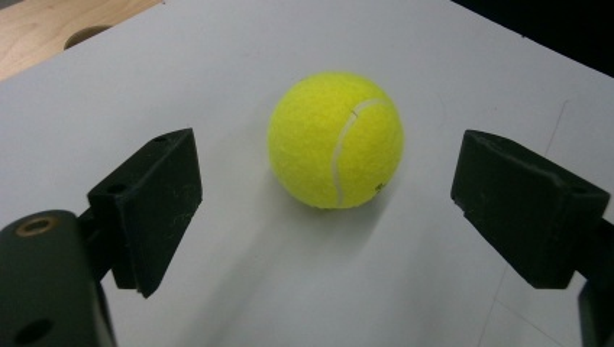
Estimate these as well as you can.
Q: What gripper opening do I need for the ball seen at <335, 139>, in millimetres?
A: 62 mm.
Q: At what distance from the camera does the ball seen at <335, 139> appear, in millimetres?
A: 128 mm.
